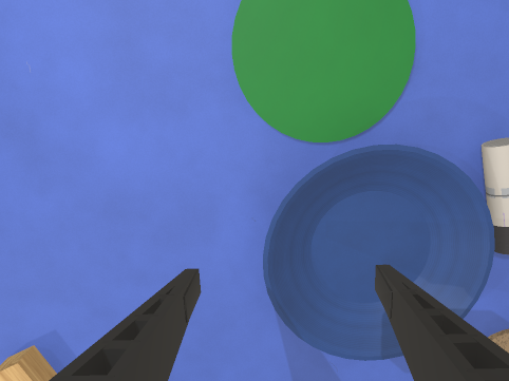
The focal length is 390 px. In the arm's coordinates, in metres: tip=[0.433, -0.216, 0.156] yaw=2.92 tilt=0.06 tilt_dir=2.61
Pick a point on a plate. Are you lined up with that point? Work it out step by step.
Plate: at (368, 229)
Going straight down, the gripper lands at: (278, 217)
Error right in the picture ≈ 0.058 m
Error up in the picture ≈ -0.017 m
Picture right, in the arm's axes = (cos(yaw), sin(yaw)) = (cos(2.92), sin(2.92)) = (-0.976, 0.220)
Picture up, in the arm's axes = (-sin(yaw), cos(yaw)) = (-0.220, -0.976)
Move = error right × picture right + error up × picture up = 0.058 × (-0.976, 0.220) + (-0.017) × (-0.220, -0.976) = (-0.053, 0.029) m
New position = tip + move = (0.433, -0.216) + (-0.053, 0.029) = (0.380, -0.187) m
Distance to move = √((-0.053)² + 0.029²) = 0.060 m
Lined up (within 0.02 m)? 0.060 ≥ 0.02, so no
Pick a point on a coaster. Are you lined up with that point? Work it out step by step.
Coaster: at (323, 45)
Going straight down, the gripper lands at: (278, 217)
Error right in the picture ≈ 0.029 m
Error up in the picture ≈ 0.094 m
Picture right, in the arm's axes = (cos(yaw), sin(yaw)) = (cos(2.92), sin(2.92)) = (-0.976, 0.220)
Picture up, in the arm's axes = (-sin(yaw), cos(yaw)) = (-0.220, -0.976)
Move = error right × picture right + error up × picture up = 0.029 × (-0.976, 0.220) + 0.094 × (-0.220, -0.976) = (-0.049, -0.085) m
New position = tip + move = (0.433, -0.216) + (-0.049, -0.085) = (0.384, -0.301) m
Distance to move = √((-0.049)² + (-0.085)²) = 0.098 m
Lined up (within 0.02 m)? 0.098 ≥ 0.02, so no
